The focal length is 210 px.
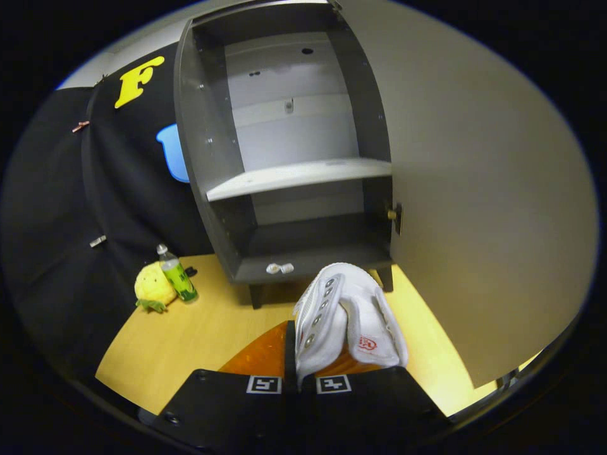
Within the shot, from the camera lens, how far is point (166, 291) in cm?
46.5

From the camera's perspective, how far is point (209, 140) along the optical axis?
0.35m

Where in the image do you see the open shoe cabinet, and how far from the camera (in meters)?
(282,158), 0.569 meters

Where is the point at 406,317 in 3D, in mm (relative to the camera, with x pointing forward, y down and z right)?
(351, 210, 215)

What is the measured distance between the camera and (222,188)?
1.169 ft

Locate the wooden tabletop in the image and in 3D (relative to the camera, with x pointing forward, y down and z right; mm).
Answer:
[189,334], at (381, 294, -276)

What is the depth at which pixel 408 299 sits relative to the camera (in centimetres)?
39.9

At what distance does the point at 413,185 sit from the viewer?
0.25m

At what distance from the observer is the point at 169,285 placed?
475mm

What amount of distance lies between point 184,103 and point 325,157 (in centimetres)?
42.0

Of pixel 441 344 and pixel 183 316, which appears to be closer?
pixel 441 344

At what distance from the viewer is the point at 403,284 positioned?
1.471ft

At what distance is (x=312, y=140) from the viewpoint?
1.799 feet

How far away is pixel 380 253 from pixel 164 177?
2.486 ft

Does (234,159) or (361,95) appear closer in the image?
(361,95)

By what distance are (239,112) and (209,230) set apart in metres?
0.43

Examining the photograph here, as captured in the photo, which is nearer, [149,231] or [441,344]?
[441,344]

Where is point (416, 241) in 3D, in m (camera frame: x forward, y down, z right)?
(0.273, 0.022, 0.166)

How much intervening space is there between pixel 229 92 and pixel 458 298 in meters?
0.75

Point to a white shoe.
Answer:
(346, 316)
